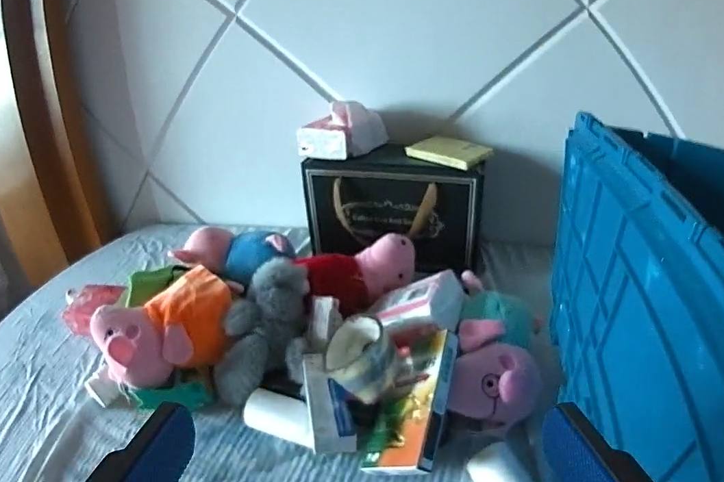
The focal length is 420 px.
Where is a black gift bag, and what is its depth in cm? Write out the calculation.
Position in the image: (392, 212)
Edges: (304, 201), (479, 214)
Span in pixels = √((479 - 304)² + (214 - 201)²) = 175 px
True span ≈ 27.3 cm
Depth = focal length × true span / span in pixels = 420 × 27.3 / 175 = 65.5 cm
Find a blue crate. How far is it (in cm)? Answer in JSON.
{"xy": [686, 363], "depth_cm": 14.4}
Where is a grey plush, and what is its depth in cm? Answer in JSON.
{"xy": [268, 335], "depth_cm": 47.1}
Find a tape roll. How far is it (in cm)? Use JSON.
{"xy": [364, 356], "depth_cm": 38.5}
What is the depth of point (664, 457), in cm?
14.8
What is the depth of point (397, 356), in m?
0.406
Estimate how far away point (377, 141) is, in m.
0.653
